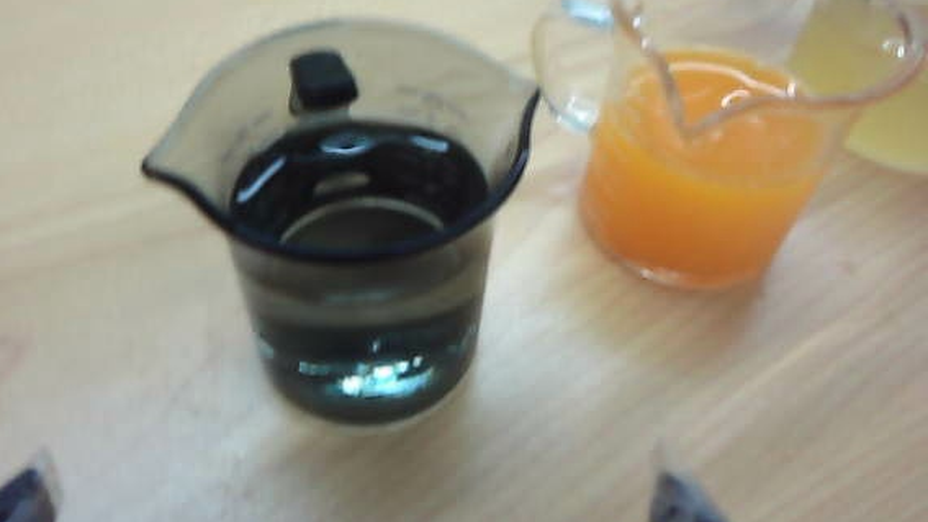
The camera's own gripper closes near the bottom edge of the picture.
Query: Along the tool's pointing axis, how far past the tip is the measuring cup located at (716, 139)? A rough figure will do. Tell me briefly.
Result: Something like 7 cm.
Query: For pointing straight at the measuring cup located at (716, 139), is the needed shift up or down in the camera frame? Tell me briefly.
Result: I'd say up.
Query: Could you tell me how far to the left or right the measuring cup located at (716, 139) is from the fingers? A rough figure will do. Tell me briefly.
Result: Should be 7 cm to the right.
